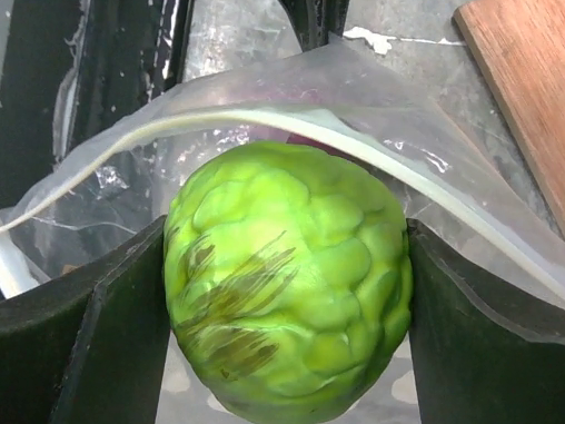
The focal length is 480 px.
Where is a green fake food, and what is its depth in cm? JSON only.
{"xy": [286, 284], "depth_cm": 10.1}
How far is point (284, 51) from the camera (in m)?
0.322
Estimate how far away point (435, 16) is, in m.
0.318
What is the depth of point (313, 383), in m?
0.101
